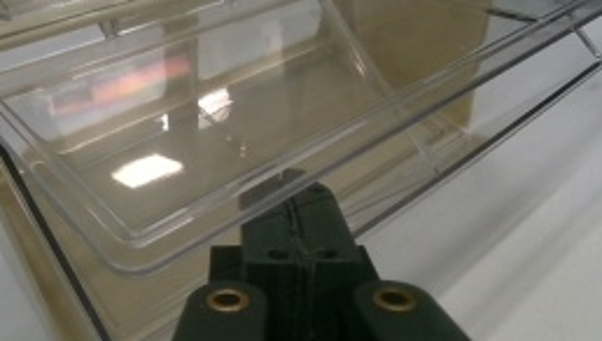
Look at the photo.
Depth check: which is nearer the camera, the spot at 593,94 or the spot at 514,192? the spot at 514,192
how far is it the spot at 514,192 to the spot at 593,94
Roughly is fine. 0.14m
I'd like to know which is nearer the camera: the spot at 444,279 or the spot at 579,192. the spot at 444,279
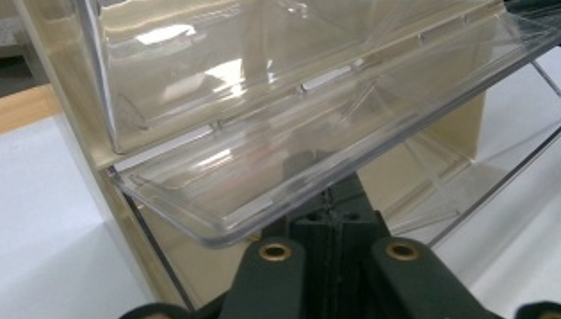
Depth check: which is nearer the camera, the spot at 545,250 or the spot at 294,287? the spot at 294,287
how far is it the spot at 59,280 to the spot at 47,20
Roughly is fine. 0.18m
I'd like to know which is nearer the camera: the spot at 59,280 or the spot at 252,298. the spot at 252,298
